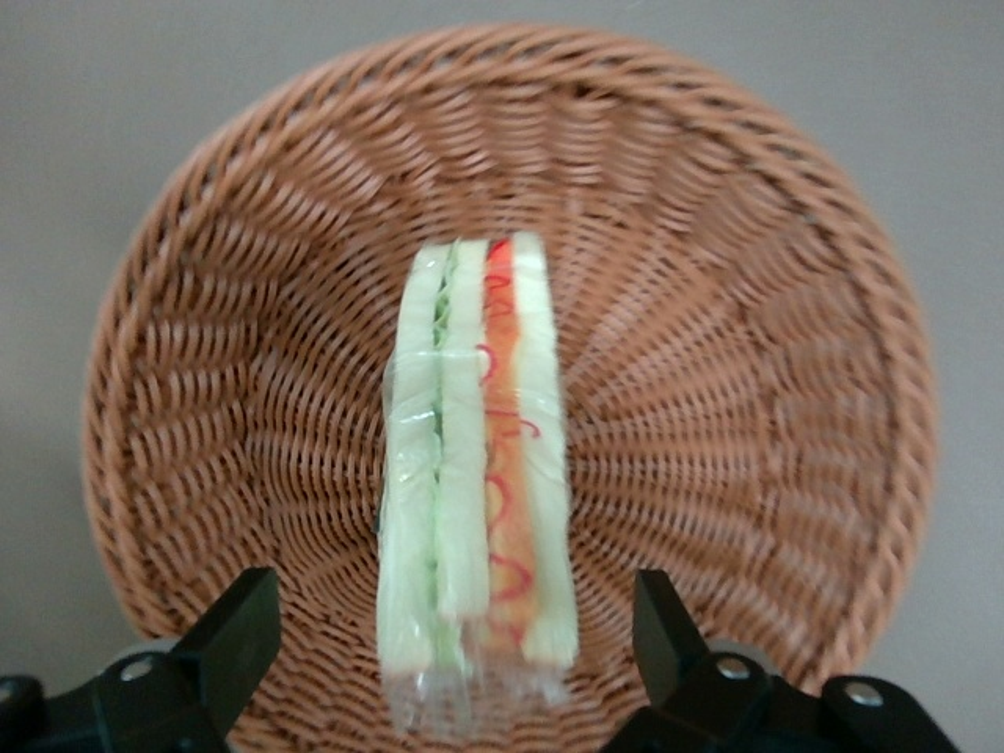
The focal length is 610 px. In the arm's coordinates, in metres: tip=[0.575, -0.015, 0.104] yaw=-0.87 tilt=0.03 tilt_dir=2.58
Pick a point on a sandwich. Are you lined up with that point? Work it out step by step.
Sandwich: pixel (472, 488)
Spot straight below the gripper: (461, 579)
Offset right in the image ≈ 0.004 m
Offset up in the image ≈ 0.027 m
Image right, in the arm's axes = (cos(yaw), sin(yaw)) = (cos(-0.87), sin(-0.87)) = (0.645, -0.764)
Image up, in the arm's axes = (-sin(yaw), cos(yaw)) = (0.764, 0.645)
Move = offset right × image right + offset up × image up = 0.004 × (0.645, -0.764) + 0.027 × (0.764, 0.645) = (0.023, 0.014) m
New position = tip + move = (0.575, -0.015) + (0.023, 0.014) = (0.598, -0.001) m
Length of the move = √(0.023² + 0.014²) = 0.027 m
Lined up (within 0.02 m)? 0.027 ≥ 0.02, so no
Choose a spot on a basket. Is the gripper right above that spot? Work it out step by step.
Basket: pixel (738, 394)
Spot straight below the gripper: (461, 579)
Offset right in the image ≈ 0.104 m
Offset up in the image ≈ 0.032 m
Image right, in the arm's axes = (cos(yaw), sin(yaw)) = (cos(-0.87), sin(-0.87)) = (0.645, -0.764)
Image up, in the arm's axes = (-sin(yaw), cos(yaw)) = (0.764, 0.645)
Move = offset right × image right + offset up × image up = 0.104 × (0.645, -0.764) + 0.032 × (0.764, 0.645) = (0.092, -0.059) m
New position = tip + move = (0.575, -0.015) + (0.092, -0.059) = (0.667, -0.074) m
Length of the move = √(0.092² + (-0.059)²) = 0.109 m
Lined up (within 0.02 m)? 0.109 ≥ 0.02, so no
